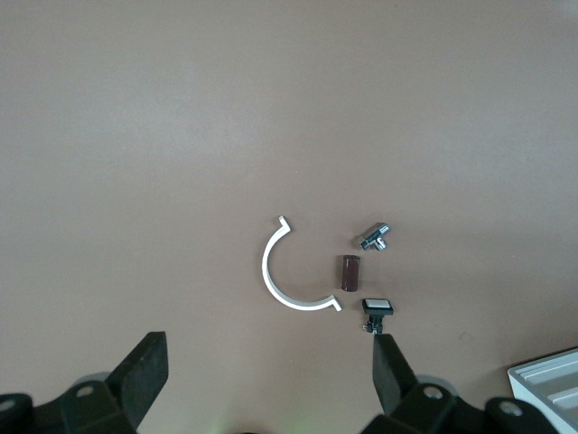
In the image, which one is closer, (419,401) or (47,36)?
(419,401)

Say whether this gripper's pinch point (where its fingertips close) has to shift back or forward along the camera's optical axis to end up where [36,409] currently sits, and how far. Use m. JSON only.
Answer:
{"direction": "back", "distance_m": 0.060}

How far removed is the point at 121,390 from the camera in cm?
11.4

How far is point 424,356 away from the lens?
2.192 feet

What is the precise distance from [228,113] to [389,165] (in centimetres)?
29.3

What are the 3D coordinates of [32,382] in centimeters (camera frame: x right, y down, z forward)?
(-50.4, 31.3, 67.4)

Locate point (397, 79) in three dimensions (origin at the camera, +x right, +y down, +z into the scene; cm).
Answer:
(18.0, -24.1, 59.2)

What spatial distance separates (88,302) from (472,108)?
0.78m

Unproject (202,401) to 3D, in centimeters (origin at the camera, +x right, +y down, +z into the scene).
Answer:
(-17.5, 35.4, 68.1)

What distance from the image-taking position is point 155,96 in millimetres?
596

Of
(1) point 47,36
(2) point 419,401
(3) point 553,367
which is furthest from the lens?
(3) point 553,367

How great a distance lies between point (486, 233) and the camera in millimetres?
633

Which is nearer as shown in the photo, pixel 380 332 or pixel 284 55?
pixel 284 55

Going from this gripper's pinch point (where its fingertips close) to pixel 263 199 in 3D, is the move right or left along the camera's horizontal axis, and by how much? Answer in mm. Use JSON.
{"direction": "left", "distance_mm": 40}

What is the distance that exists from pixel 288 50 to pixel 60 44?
1.260 feet

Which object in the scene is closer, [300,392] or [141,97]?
[141,97]

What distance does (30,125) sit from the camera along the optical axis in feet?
1.98

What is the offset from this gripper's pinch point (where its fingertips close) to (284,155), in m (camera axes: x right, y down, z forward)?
(-0.002, -0.175, 0.447)

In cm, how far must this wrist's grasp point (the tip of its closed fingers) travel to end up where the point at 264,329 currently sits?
51.7

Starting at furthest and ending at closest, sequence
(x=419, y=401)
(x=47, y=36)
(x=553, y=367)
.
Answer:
(x=553, y=367), (x=47, y=36), (x=419, y=401)

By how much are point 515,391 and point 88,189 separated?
2.849 ft

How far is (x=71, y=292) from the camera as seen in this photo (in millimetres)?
648

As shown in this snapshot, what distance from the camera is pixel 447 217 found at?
62.8 cm

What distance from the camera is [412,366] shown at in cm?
67.1

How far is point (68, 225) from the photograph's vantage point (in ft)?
2.06

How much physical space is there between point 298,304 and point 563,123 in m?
0.56

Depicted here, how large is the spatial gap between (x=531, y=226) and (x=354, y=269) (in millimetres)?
334
